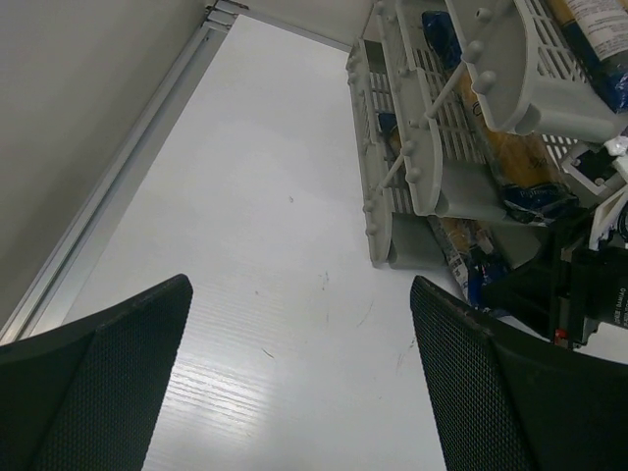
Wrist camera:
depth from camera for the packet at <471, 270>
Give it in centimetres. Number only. 39.4
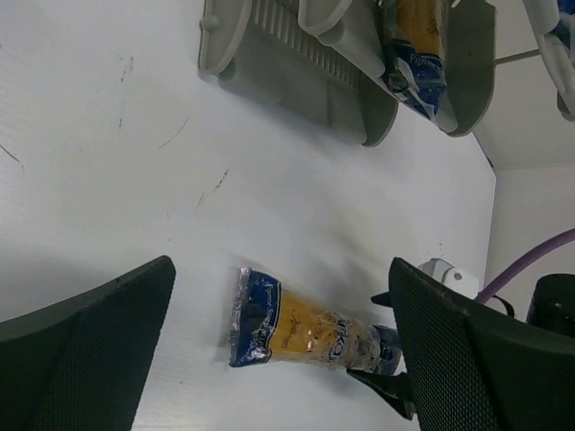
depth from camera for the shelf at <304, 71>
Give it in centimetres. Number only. 38.0
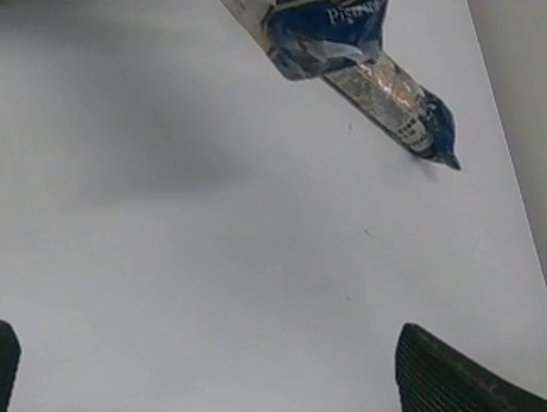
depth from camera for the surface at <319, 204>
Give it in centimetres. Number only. 54.9
